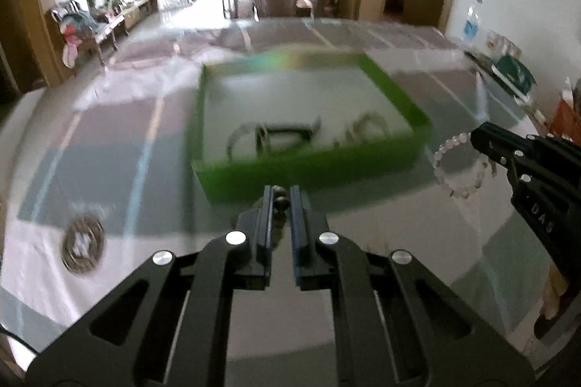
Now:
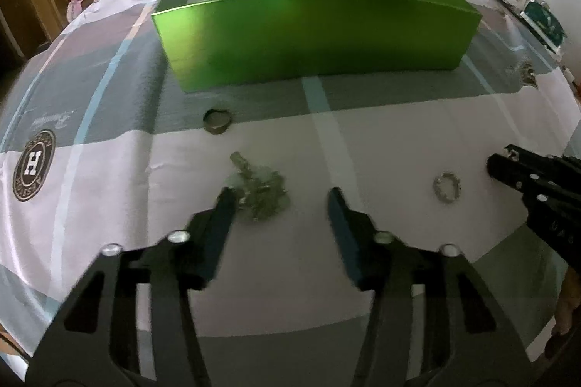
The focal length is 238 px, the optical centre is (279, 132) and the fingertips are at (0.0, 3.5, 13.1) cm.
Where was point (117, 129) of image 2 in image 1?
[163, 230]
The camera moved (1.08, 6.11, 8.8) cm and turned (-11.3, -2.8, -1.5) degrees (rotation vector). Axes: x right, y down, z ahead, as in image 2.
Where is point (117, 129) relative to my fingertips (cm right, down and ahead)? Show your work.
Match in image 1: (163, 230)
Lens distortion: too large to triangulate
Estimated depth ≈ 15.7 cm
Right of the camera ≈ -13.0 cm
Down from the camera ≈ -0.2 cm
From the fingertips = (right, down, depth) − fingertips = (-13.0, -0.2, 15.7) − (0.0, 3.5, 13.1) = (-13.0, -3.7, 2.6) cm
Between the fingers? no
